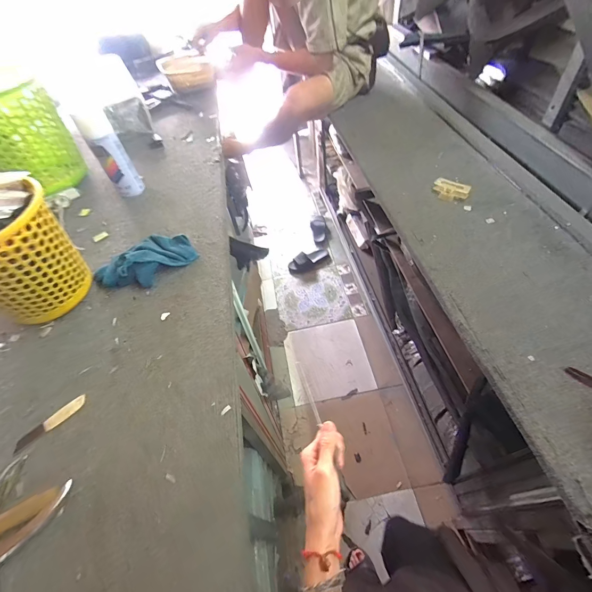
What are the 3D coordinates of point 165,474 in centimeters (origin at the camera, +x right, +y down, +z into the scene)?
(-16.8, 22.9, 39.9)

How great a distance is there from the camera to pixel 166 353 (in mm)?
510

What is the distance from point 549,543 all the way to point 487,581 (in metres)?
0.353

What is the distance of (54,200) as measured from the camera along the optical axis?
0.785 metres

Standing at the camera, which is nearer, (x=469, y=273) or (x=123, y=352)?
(x=123, y=352)

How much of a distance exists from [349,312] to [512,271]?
3.536ft

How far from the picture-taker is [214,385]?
46.8 cm

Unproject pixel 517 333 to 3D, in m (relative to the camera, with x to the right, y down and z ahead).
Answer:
(0.408, 0.068, 0.573)

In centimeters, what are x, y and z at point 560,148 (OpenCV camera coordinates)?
(63.4, -35.4, 74.6)

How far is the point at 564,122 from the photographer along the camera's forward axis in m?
0.745

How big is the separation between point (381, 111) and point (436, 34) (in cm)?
28.2

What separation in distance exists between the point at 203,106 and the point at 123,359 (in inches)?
36.73

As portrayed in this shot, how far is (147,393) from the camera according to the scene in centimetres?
47.3

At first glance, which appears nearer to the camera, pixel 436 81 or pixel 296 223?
pixel 436 81

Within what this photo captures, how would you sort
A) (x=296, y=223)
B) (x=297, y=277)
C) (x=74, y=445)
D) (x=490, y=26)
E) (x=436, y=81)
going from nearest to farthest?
(x=74, y=445) < (x=490, y=26) < (x=436, y=81) < (x=297, y=277) < (x=296, y=223)

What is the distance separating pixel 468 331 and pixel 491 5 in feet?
2.924

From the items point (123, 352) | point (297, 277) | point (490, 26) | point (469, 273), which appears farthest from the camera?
point (297, 277)

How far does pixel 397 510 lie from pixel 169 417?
1.110 metres

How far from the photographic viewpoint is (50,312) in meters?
0.549

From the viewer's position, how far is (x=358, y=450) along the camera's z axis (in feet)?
4.308

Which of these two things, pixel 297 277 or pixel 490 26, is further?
pixel 297 277

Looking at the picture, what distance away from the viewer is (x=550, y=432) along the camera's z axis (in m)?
0.466

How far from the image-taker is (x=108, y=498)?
1.278 feet
